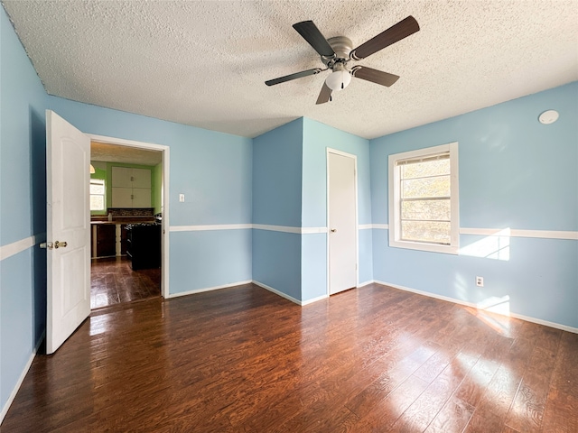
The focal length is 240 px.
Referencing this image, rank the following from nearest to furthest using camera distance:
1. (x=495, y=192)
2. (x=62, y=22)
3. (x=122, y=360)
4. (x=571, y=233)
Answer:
(x=62, y=22) < (x=122, y=360) < (x=571, y=233) < (x=495, y=192)

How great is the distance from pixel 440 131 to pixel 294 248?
2.53 metres

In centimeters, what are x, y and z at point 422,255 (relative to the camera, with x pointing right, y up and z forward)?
(192, -57, 353)

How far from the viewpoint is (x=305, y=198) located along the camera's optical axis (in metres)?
3.20

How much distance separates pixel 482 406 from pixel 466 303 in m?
1.91

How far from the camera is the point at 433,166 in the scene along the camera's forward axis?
348cm

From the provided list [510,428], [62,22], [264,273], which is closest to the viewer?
[510,428]

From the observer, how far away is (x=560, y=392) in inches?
63.1

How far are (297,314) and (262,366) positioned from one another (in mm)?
1025

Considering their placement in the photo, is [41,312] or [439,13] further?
[41,312]

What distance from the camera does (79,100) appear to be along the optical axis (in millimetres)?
2725

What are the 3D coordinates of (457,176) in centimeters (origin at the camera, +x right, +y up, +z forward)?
(218, 52, 316)

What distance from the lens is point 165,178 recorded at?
3.33m

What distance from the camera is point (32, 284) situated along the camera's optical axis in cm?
199

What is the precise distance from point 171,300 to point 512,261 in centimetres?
416

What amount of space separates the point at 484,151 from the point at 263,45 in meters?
2.82

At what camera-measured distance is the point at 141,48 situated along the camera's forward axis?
1864 mm

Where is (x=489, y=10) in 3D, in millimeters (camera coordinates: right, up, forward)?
(1243, 1282, 1519)

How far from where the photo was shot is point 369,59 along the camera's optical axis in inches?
78.4

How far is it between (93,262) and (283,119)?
5.37 meters

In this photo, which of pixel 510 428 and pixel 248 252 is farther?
pixel 248 252

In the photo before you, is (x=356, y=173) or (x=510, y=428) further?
(x=356, y=173)

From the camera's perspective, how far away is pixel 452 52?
6.28 feet
